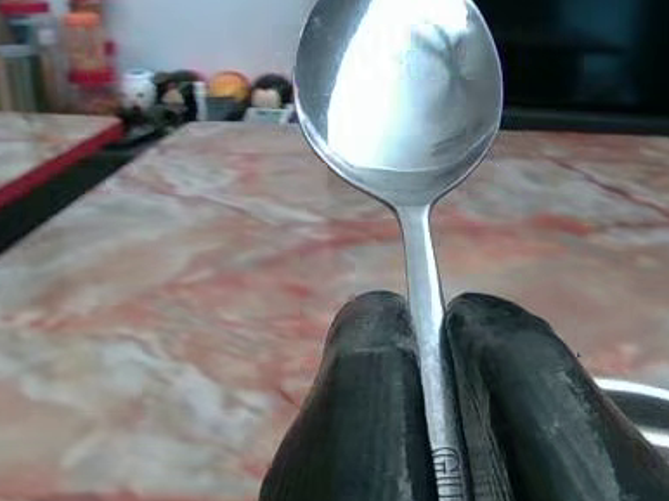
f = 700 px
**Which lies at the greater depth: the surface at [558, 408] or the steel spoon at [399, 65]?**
the steel spoon at [399, 65]

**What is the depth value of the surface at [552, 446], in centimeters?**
6.2 centimeters

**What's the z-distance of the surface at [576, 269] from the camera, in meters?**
0.485 meters

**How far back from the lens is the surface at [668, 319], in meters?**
0.416 meters

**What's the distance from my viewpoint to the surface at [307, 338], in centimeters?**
40.3 centimeters

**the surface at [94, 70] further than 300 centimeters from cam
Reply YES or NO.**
NO

